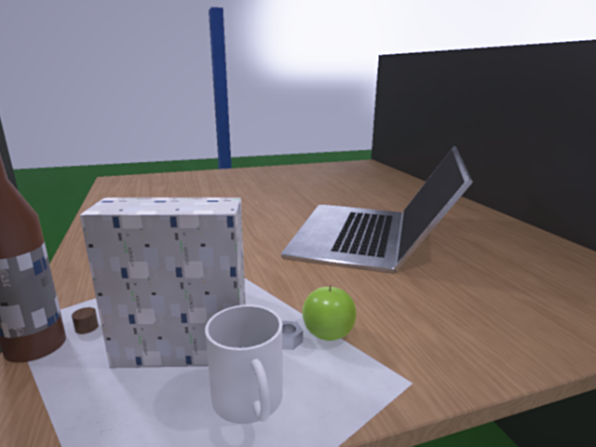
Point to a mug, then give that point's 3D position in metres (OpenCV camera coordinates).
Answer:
(243, 363), at (-0.056, 0.144, 0.416)

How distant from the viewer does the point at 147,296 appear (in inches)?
19.30

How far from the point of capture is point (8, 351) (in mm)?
530

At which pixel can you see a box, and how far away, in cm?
(163, 275), 48.1 cm

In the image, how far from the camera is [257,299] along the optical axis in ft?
2.252

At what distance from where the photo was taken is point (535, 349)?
0.565 m

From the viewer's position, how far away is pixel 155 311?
0.498m

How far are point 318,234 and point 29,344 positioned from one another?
1.908 ft

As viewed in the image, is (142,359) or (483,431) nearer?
(142,359)

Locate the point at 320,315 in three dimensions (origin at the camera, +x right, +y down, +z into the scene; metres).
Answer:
(0.032, 0.125, 0.548)

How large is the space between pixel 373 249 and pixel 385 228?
12.7 centimetres

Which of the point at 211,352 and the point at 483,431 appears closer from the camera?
the point at 211,352

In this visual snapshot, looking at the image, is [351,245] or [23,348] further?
[351,245]

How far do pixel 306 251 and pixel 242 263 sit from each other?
1.056 feet

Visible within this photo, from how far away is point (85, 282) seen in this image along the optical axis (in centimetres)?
73.9

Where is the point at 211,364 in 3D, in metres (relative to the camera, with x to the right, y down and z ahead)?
(-0.092, 0.152, 0.435)

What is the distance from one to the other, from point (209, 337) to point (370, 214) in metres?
0.708

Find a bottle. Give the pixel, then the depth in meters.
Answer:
(10,256), 0.489 meters

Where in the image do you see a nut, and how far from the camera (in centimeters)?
(294, 337), 55.7 centimeters

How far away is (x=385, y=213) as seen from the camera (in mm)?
1071

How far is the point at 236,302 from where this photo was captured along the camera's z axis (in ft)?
1.630
